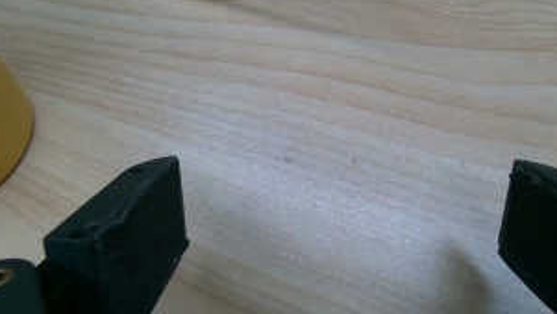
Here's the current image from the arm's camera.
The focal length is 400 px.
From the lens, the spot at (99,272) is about 6.4 cm away.
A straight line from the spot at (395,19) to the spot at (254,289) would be 11.2 cm long.
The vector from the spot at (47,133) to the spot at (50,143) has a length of 0.4 cm.
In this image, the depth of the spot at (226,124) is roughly 13.2 cm.
